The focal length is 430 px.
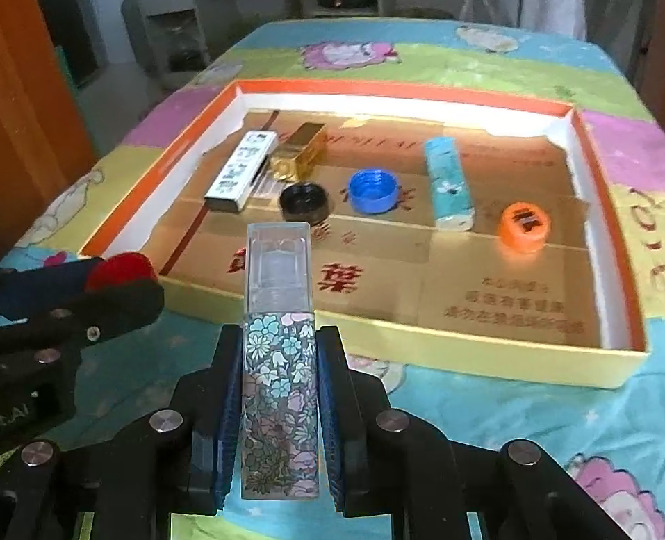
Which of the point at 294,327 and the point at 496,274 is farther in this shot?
the point at 496,274

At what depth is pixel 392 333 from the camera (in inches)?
6.94

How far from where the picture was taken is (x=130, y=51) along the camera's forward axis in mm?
2324

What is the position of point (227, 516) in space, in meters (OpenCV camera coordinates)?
(-0.040, 0.103, 0.153)

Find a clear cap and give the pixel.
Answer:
[278, 267]

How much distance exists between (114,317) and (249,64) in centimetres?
43.1

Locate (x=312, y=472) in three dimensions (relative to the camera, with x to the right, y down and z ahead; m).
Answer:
(-0.004, 0.048, 0.094)

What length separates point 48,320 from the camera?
10.5cm

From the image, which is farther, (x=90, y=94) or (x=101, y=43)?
(x=101, y=43)

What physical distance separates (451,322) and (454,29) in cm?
47.9

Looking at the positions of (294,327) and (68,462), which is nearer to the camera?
(68,462)

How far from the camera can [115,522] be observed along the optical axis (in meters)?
0.05

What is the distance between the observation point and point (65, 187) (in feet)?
1.03

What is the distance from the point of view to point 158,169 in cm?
27.5

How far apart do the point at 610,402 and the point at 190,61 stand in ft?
7.25

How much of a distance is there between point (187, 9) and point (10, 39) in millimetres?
1746

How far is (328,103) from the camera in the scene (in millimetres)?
349

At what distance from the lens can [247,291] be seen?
0.390 ft
